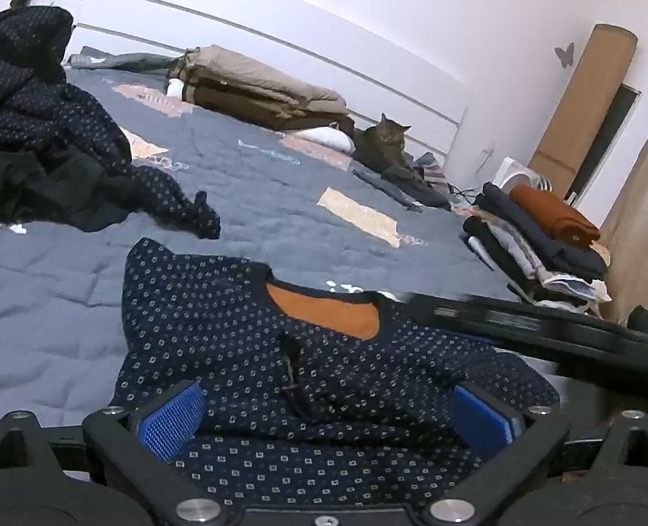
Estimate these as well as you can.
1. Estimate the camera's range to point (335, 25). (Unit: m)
1.59 m
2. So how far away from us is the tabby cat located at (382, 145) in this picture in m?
1.63 m
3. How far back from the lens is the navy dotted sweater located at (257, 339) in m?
0.38 m
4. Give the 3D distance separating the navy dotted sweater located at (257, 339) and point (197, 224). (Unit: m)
0.21 m
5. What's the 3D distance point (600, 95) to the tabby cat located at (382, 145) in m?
1.25 m
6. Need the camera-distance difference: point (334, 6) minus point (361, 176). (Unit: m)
0.26 m
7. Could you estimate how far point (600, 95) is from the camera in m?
1.76 m
